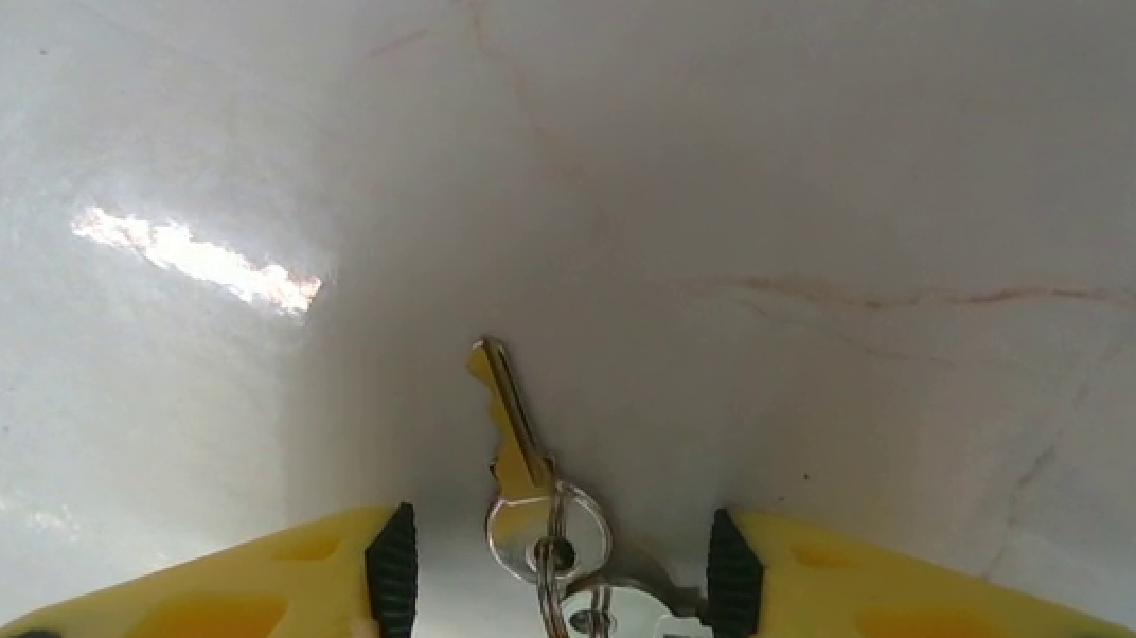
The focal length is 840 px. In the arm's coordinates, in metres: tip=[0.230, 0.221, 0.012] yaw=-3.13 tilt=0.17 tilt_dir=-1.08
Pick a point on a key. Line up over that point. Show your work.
Key: at (649, 626)
Where the gripper would land: (565, 547)
Offset right in the image ≈ 0.010 m
Offset up in the image ≈ -0.012 m
Image right, in the arm's axes = (cos(yaw), sin(yaw)) = (cos(-3.13), sin(-3.13)) = (-1.000, -0.012)
Image up, in the arm's axes = (-sin(yaw), cos(yaw)) = (0.012, -1.000)
Move = offset right · image right + offset up · image up = 0.010 · (-1.000, -0.012) + (-0.012) · (0.012, -1.000) = (-0.010, 0.012) m
New position = tip + move = (0.230, 0.221) + (-0.010, 0.012) = (0.220, 0.233) m
Length of the move = √((-0.010)² + 0.012²) = 0.016 m
Lined up before the move (within 0.02 m)? 0.016 < 0.02, so yes
